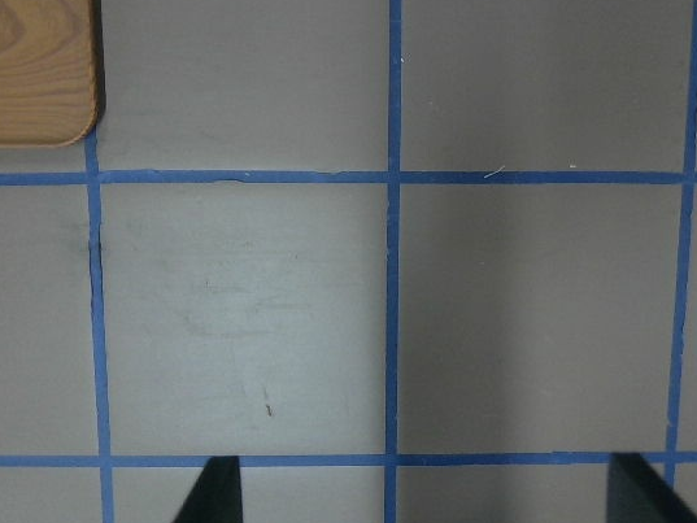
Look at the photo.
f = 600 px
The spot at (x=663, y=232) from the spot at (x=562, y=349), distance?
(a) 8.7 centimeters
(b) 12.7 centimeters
b
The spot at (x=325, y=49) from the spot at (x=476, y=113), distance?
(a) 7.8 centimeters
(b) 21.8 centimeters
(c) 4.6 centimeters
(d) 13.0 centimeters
d
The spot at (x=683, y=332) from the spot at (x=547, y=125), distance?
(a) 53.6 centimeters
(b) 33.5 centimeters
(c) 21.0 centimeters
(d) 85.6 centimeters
c
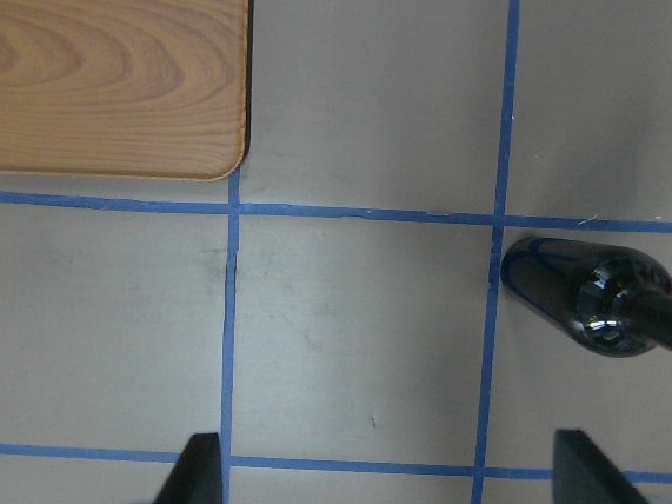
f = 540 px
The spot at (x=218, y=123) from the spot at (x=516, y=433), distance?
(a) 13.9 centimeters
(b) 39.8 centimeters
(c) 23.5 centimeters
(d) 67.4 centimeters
b
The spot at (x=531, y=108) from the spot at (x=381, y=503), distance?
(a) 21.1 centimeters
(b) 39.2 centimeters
b
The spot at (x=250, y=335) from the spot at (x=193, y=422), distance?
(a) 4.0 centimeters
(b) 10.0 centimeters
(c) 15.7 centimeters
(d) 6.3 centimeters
b
